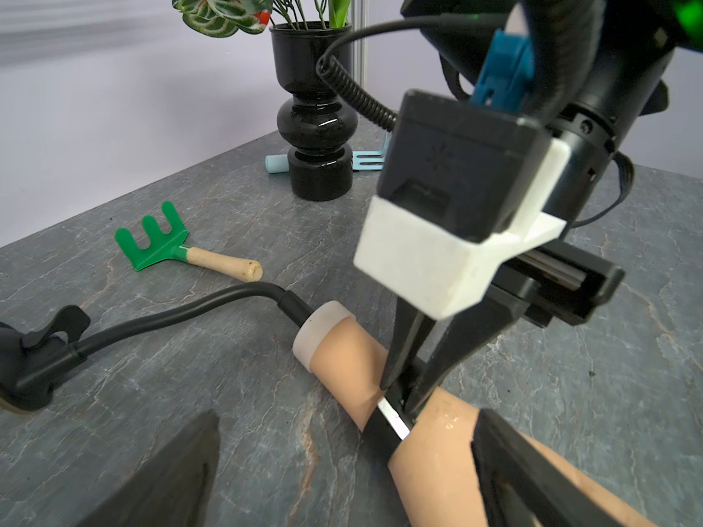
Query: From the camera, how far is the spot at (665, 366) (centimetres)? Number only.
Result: 24.1
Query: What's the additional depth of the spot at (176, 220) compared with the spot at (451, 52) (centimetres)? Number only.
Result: 22.2
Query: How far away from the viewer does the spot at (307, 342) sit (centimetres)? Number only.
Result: 19.4
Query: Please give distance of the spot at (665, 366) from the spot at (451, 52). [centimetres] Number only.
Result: 28.1
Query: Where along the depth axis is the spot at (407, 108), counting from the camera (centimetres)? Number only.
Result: 7.9
